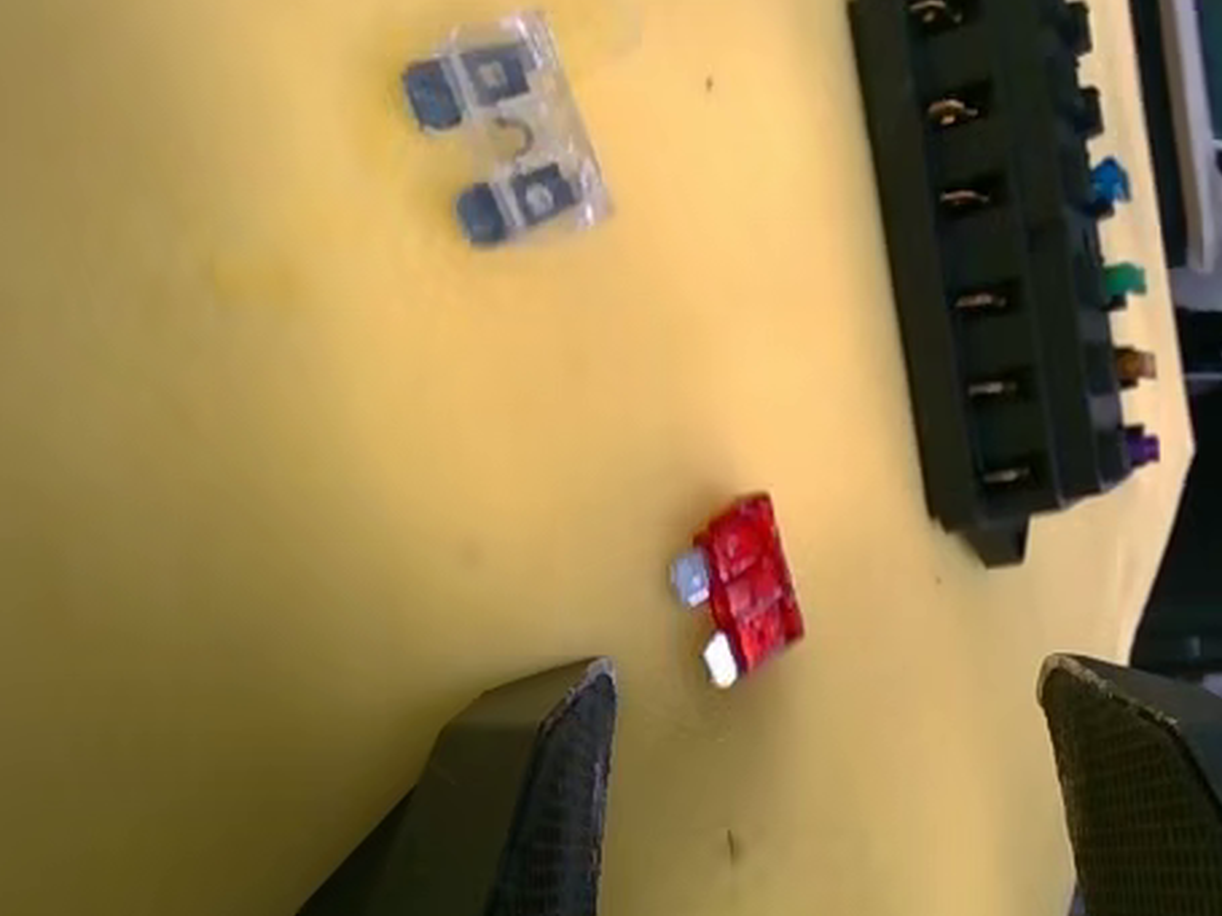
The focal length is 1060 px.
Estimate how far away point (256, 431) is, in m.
0.075
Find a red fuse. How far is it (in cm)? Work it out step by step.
Pixel: (734, 570)
Opposite edges: (715, 518), (754, 666)
Span in pixels = sqrt((754 - 715)**2 + (666 - 518)**2) = 153 px
Real span ~ 1.7 cm
Distance = focal length * real span / span in pixels = 1060 * 1.7 / 153 = 11.8 cm
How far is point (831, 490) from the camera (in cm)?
15.3
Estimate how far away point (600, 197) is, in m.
0.102
